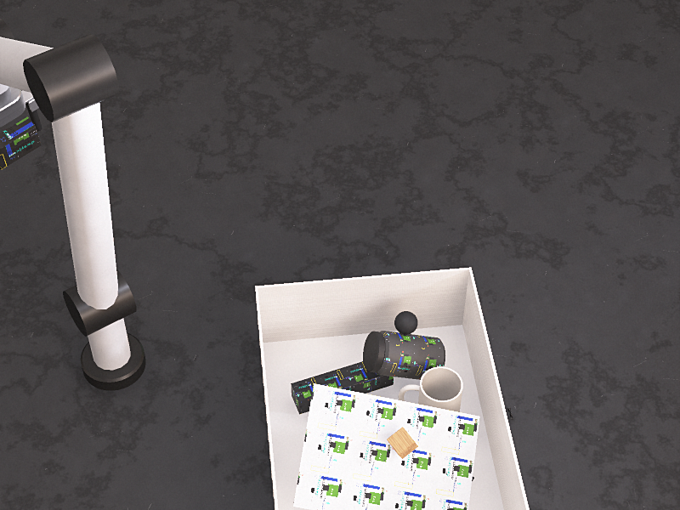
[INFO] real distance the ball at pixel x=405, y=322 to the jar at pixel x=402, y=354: 0.06 meters
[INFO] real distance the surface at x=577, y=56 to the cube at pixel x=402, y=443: 1.26 meters
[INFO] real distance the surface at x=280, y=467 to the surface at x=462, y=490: 0.33 meters
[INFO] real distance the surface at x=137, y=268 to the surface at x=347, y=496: 0.72 meters
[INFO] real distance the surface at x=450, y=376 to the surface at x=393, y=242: 0.42 meters
